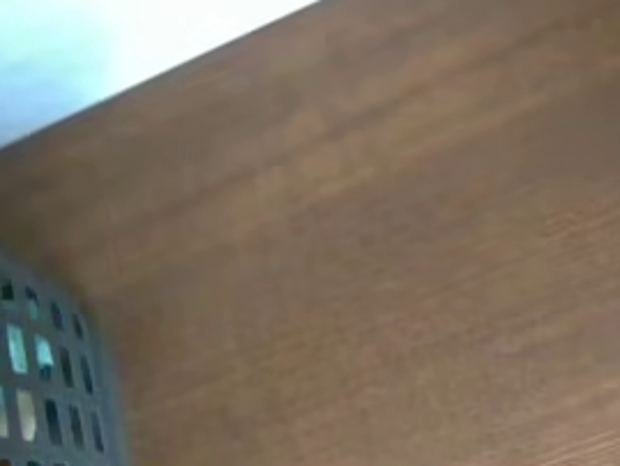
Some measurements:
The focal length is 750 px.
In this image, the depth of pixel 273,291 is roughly 49.6 centimetres.
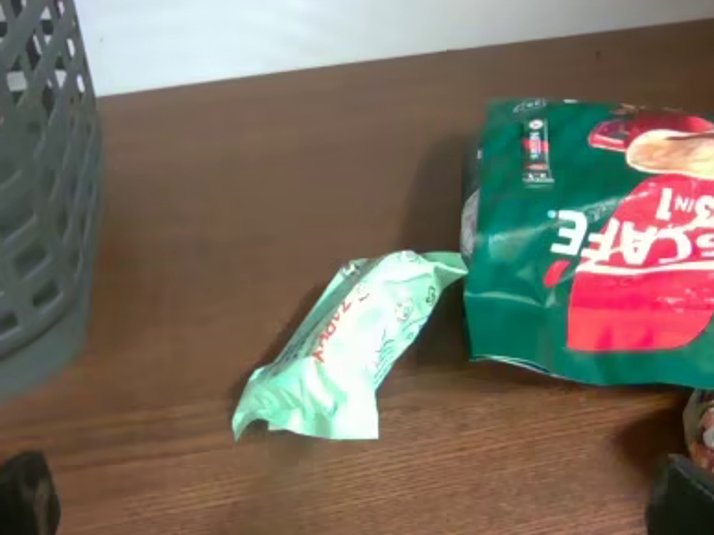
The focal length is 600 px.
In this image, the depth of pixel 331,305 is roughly 27.5 centimetres.
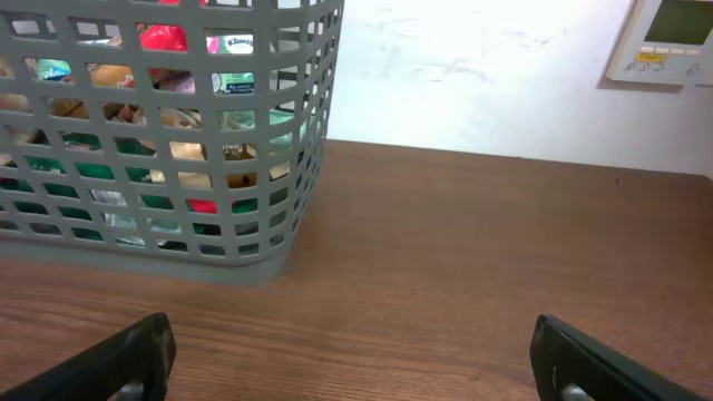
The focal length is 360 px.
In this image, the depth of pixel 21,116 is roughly 22.8 centimetres.
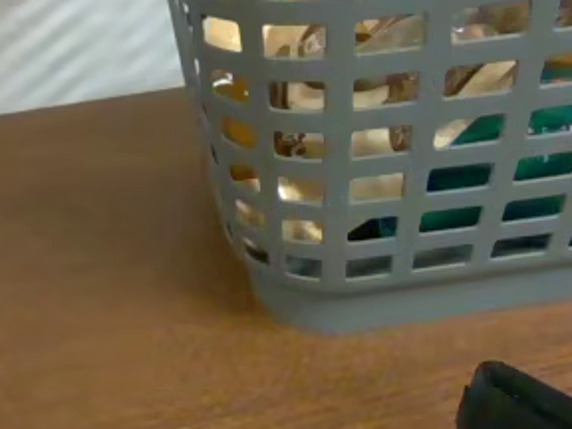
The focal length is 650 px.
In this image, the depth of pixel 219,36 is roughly 24.6 centimetres.
